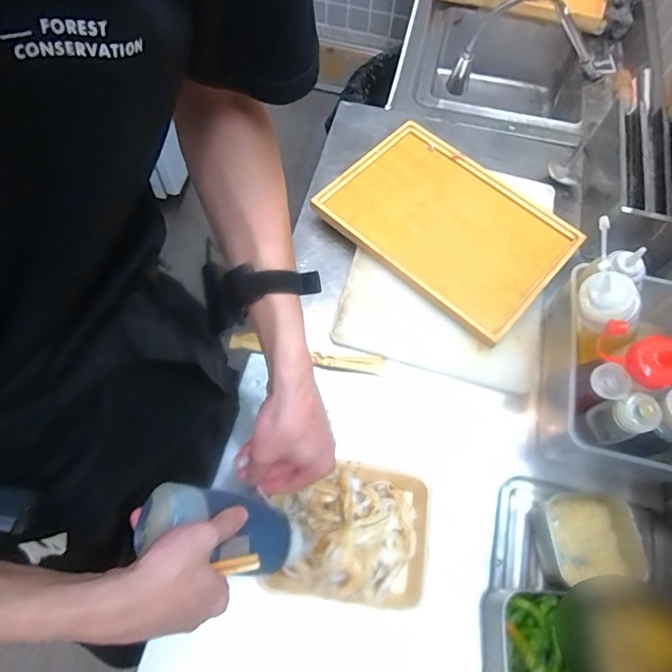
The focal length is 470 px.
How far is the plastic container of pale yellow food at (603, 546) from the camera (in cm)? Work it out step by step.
Edge pixels: (551, 541), (642, 541)
Physical span ≈ 11.5 cm
Span in the image = 642 - 551 = 91 px
Depth = focal length · physical span / span in the image = 470 · 11.5 / 91 = 59.4 cm
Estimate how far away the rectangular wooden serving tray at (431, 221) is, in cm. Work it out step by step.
Edge pixels: (363, 156), (541, 293)
Physical span ≈ 38.1 cm
Span in the image = √((541 - 363)² + (293 - 156)²) = 225 px
Depth = focal length · physical span / span in the image = 470 · 38.1 / 225 = 79.6 cm
